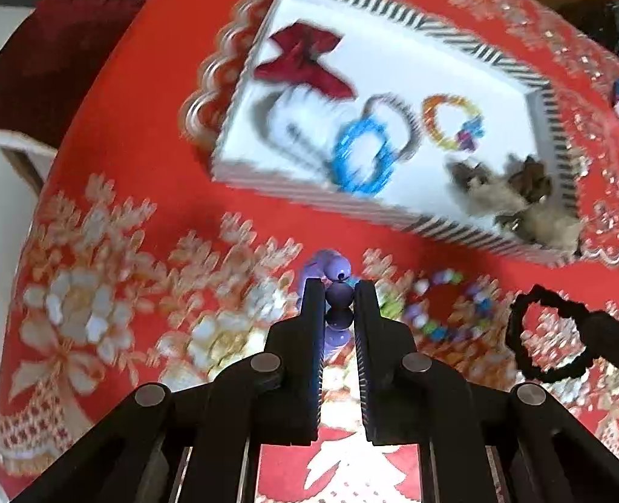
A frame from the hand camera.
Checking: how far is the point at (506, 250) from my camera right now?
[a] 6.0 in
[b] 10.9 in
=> b
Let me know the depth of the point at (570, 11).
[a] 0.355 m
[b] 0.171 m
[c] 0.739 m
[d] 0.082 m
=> c
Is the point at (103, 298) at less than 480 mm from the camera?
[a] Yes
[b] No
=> a
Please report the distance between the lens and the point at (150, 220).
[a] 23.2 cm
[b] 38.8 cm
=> a
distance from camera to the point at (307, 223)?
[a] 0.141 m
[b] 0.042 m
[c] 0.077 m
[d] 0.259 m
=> d
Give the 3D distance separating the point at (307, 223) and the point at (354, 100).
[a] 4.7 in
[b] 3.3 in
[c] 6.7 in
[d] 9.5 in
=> a
